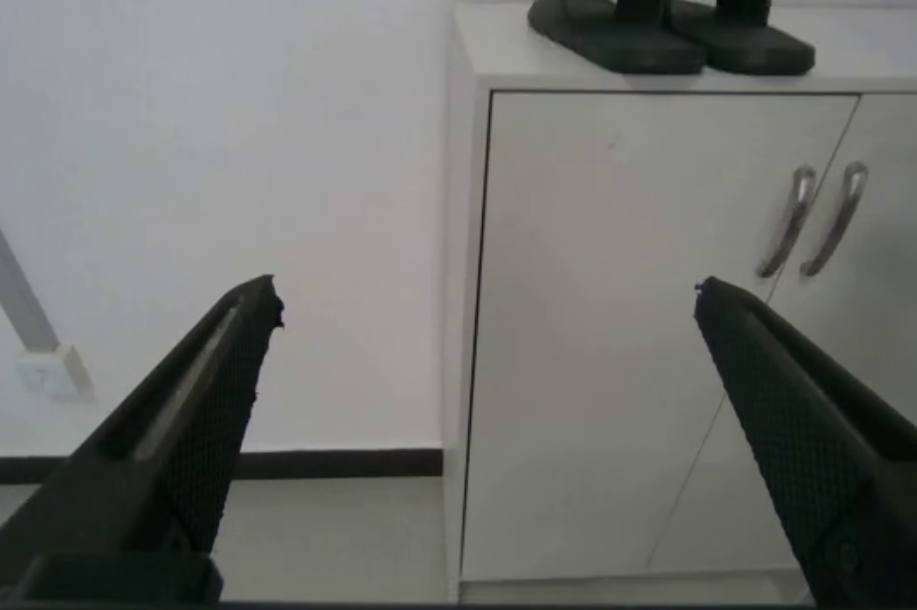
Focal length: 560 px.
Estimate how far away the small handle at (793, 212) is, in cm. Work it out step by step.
True span ≈ 7.4 cm
Endpoints: (769, 276), (810, 169)
Span in the image = √((810 − 769)² + (276 − 169)²) = 115 px
Depth = focal length × true span / span in the image = 560 × 7.4 / 115 = 36.0 cm
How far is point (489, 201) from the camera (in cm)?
34.0
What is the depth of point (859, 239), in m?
0.378
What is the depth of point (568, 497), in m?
0.529
